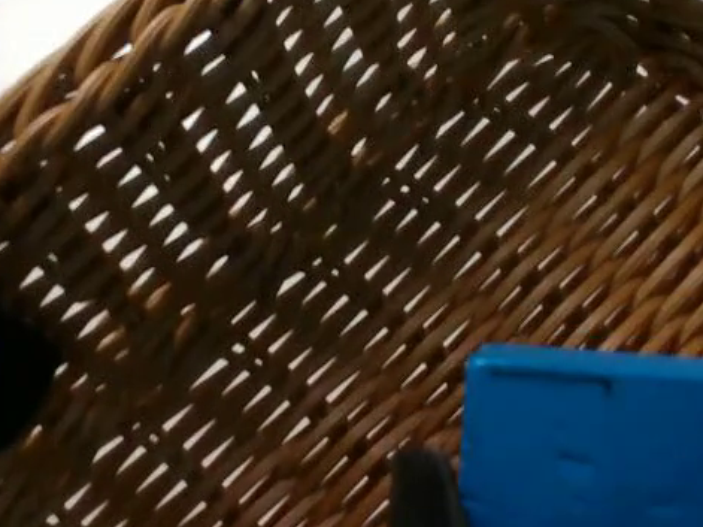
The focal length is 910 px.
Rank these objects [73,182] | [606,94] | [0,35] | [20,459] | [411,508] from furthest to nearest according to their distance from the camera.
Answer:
[0,35] → [606,94] → [20,459] → [73,182] → [411,508]

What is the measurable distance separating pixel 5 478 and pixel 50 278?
45 mm

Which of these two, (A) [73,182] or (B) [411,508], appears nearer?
(B) [411,508]

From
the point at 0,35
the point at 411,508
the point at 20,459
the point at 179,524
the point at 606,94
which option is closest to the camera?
the point at 411,508

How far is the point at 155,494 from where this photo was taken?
0.618 feet

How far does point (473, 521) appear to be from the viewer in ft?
0.366

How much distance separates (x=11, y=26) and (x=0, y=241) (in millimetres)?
283

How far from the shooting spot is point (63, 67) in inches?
5.58

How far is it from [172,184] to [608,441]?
86 mm

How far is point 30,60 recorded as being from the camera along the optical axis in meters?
0.380

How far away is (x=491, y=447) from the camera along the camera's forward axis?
11.1cm

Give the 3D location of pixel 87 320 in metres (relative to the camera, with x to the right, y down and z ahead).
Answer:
(-0.047, 0.010, 0.159)

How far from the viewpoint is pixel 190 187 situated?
16.0 centimetres

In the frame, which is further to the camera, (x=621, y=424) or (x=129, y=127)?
(x=129, y=127)

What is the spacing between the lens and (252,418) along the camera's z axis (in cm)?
19.4

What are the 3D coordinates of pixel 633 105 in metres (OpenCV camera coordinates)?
(0.069, -0.039, 0.228)

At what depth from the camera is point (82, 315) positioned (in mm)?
158

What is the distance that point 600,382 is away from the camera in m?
0.106

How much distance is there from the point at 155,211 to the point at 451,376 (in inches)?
3.15

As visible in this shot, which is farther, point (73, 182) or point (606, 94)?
point (606, 94)

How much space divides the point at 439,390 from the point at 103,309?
0.079m

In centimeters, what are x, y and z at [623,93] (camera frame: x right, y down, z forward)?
(6.7, -4.2, 22.9)
